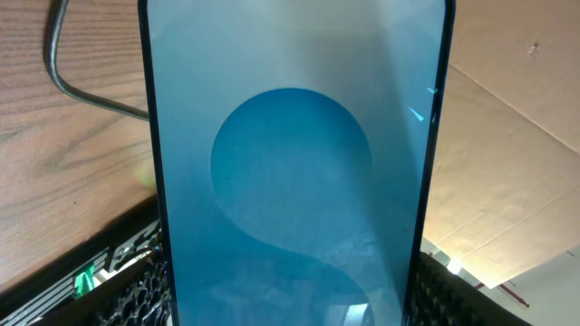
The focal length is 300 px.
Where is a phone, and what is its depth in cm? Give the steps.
Location: (294, 82)
Edges: (155, 163), (431, 163)
Apparent size = 431 − 155 = 276 px
Physical size ≈ 7.5 cm
Distance from the camera = focal length × physical size ÷ apparent size = 300 × 7.5 ÷ 276 = 8.2 cm
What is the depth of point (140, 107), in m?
0.269
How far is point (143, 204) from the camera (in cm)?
40.6
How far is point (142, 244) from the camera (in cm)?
41.2
